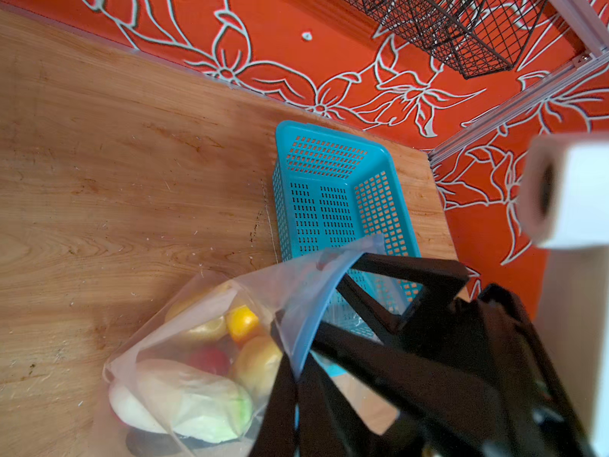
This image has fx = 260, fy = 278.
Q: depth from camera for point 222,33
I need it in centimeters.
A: 44.2 cm
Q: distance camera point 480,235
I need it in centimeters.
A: 75.3 cm
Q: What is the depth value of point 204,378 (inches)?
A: 9.9 in
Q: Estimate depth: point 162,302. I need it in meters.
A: 0.337 m
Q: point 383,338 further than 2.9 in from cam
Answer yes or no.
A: yes
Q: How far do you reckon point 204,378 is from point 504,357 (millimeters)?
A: 249 mm
